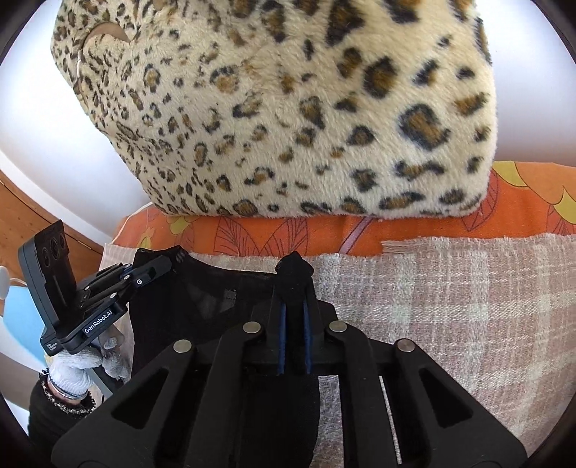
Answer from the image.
<question>Tell me how far into the scene the surface at column 222, row 324 sits, measured from the camera. Use millimeters. Format: JSON</question>
<answer>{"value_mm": 151}</answer>
<question>Next, the distance between the surface at column 379, row 60 and the surface at column 222, row 324. Use millimeters. Format: JSON</question>
<answer>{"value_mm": 184}</answer>
<question>Which has more distance from the camera: the surface at column 379, row 60 or the surface at column 270, row 95? Format: JSON</question>
<answer>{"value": "surface at column 270, row 95"}</answer>
<question>I need to know which is nearer the camera, the surface at column 327, row 264 or the surface at column 436, row 118. Format: JSON</question>
<answer>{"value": "surface at column 436, row 118"}</answer>
<question>What's the range from the camera to the surface at column 385, row 263 (millimeters)? Format: JSON</question>
<answer>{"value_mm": 119}</answer>
<question>How far back from the lens is the surface at column 453, row 330 (millimeters)? Format: JSON</question>
<answer>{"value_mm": 82}</answer>
<question>How far is the surface at column 453, row 330 away from the surface at column 327, row 264 (millimeters)? Format: JSON</question>
<answer>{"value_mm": 86}</answer>
